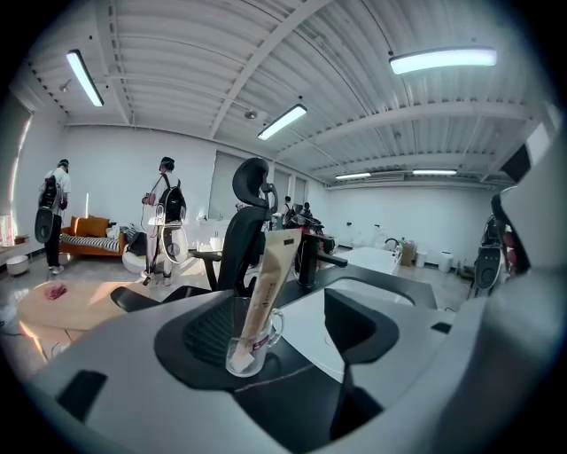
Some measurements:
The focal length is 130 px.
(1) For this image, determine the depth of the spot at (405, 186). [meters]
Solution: About 3.278m
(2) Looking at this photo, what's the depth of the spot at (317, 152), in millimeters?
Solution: About 3314mm
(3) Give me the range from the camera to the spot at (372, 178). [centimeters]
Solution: About 385.4cm
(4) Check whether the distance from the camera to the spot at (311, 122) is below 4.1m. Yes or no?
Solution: Yes
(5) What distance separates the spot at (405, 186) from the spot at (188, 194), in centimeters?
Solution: About 607.9cm
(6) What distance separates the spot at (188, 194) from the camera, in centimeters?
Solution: About 261.0cm
